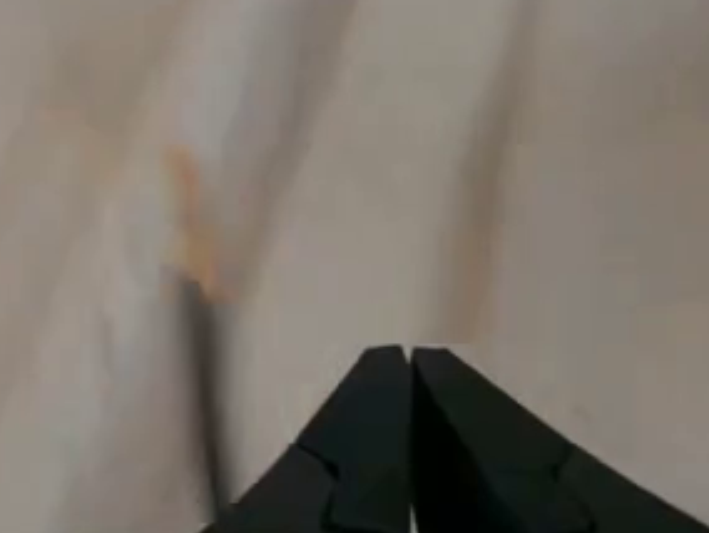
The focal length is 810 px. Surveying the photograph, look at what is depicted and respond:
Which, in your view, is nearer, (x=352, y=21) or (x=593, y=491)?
(x=593, y=491)

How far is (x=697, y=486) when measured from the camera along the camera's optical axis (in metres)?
0.138

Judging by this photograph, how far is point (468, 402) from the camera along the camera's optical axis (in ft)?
0.286

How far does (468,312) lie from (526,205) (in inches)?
1.10

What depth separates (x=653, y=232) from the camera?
164 mm

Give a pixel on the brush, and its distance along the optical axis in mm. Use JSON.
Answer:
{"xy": [205, 384], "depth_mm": 159}

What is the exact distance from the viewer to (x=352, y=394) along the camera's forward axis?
0.089 meters

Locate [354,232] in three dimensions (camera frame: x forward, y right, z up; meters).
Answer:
(0.173, 0.000, 0.007)

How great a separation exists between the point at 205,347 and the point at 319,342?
2.3cm

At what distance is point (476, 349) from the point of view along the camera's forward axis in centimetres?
15.6

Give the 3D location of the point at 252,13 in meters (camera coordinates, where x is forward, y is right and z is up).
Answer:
(0.212, -0.027, 0.067)

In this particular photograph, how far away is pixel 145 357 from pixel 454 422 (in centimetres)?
9.7

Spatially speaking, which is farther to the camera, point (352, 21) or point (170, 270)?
point (352, 21)

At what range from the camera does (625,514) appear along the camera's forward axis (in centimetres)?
6.4

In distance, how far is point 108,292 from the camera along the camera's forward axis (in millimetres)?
173

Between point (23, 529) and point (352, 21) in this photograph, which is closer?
point (23, 529)

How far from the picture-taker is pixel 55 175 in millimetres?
193

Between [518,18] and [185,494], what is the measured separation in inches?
5.30
